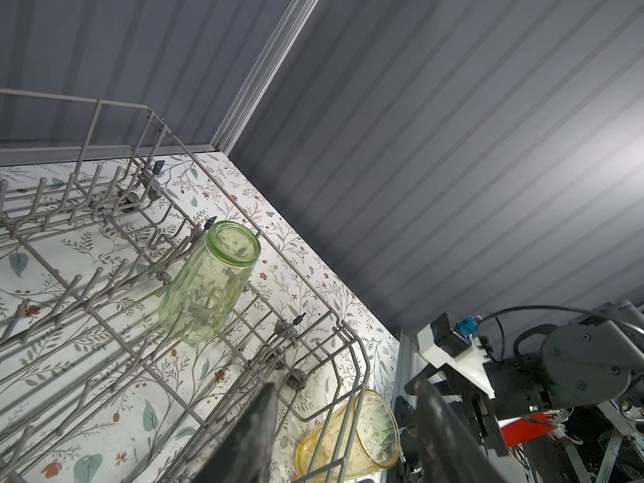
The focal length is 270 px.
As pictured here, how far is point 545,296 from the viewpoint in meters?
0.62

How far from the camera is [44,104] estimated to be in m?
0.41

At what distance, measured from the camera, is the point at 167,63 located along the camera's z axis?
502 mm

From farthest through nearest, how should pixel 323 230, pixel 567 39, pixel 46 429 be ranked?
pixel 323 230 > pixel 567 39 > pixel 46 429

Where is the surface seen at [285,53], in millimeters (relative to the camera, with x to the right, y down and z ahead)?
(-85, -423, 663)

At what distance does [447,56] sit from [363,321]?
604 millimetres

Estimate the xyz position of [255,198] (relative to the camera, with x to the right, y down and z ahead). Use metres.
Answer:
(-0.171, -0.106, 0.730)

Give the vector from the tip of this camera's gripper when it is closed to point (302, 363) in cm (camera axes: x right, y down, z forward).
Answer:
(-4.3, 16.1, 41.3)

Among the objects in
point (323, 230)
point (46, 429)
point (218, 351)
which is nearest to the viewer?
point (46, 429)

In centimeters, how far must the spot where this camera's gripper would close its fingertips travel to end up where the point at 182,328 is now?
30.8

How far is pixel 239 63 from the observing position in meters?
0.63

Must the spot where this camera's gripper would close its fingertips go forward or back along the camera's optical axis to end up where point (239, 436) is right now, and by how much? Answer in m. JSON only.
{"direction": "back", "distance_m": 0.024}

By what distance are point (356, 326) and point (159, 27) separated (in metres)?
0.65

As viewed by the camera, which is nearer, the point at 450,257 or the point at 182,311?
the point at 182,311

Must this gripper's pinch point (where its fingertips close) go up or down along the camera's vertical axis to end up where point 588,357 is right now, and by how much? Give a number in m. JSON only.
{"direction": "down", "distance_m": 0.043}

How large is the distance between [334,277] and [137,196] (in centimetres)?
46.7

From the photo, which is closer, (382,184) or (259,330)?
(259,330)

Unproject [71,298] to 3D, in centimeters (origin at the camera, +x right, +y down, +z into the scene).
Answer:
(-29.7, 6.4, 35.3)

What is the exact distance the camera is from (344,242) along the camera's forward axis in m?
0.77

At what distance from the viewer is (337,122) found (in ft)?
2.21

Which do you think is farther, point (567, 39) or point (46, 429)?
point (567, 39)

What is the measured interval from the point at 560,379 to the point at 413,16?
0.65 metres

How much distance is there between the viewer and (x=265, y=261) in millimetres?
611

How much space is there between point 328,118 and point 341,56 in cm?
12.8

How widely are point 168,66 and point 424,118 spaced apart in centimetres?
51.6

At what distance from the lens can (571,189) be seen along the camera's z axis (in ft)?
1.77

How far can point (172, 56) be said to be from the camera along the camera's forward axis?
50.0 cm
